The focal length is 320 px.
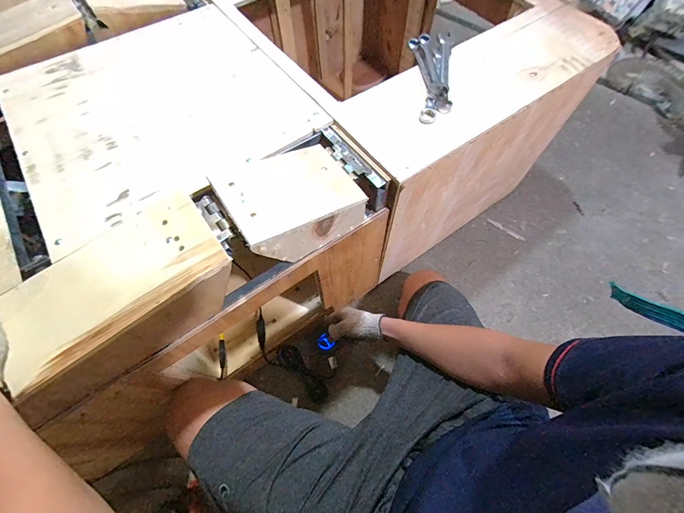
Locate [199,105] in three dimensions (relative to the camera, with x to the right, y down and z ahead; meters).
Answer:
(-0.263, -0.280, 0.584)

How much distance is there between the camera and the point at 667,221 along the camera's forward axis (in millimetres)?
921

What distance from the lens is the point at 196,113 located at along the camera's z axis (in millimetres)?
574

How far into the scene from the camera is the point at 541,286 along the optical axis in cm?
86.8

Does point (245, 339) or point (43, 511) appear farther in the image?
point (245, 339)

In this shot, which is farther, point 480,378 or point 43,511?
point 480,378

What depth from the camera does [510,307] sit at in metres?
0.848

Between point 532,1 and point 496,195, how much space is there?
1.442 feet

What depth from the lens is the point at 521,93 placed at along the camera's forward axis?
2.051 feet

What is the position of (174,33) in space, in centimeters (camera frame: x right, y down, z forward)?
(-36.6, -48.9, 69.0)

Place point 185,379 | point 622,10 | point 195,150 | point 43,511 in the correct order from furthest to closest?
1. point 622,10
2. point 185,379
3. point 195,150
4. point 43,511

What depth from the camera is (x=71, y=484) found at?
0.245 m

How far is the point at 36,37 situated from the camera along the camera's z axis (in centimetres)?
62.8

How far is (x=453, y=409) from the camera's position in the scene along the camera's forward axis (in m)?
0.487

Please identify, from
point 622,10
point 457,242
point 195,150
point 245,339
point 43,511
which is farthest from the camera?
point 622,10

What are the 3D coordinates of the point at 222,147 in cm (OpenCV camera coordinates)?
(-20.4, -18.5, 53.7)

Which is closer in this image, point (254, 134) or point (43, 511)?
point (43, 511)

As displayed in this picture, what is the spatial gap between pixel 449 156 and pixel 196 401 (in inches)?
23.78

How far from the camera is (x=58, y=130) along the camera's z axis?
21.87 inches

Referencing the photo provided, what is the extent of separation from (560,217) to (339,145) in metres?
0.780

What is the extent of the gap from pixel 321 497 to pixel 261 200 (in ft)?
1.397

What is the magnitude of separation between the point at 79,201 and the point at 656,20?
1726 mm

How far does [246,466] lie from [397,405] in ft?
0.821
